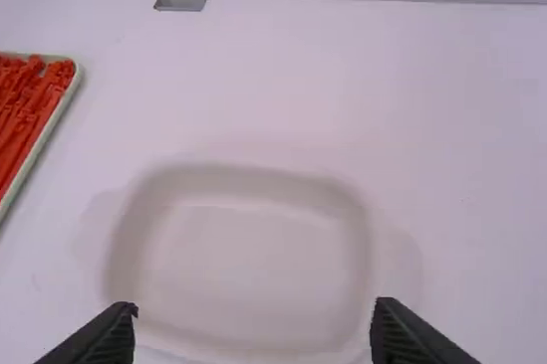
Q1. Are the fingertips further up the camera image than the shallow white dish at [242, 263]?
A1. no

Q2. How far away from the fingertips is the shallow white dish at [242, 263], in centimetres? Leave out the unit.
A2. 20.9

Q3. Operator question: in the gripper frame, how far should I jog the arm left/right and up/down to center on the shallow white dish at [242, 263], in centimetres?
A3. left: 1.0 and down: 11.7

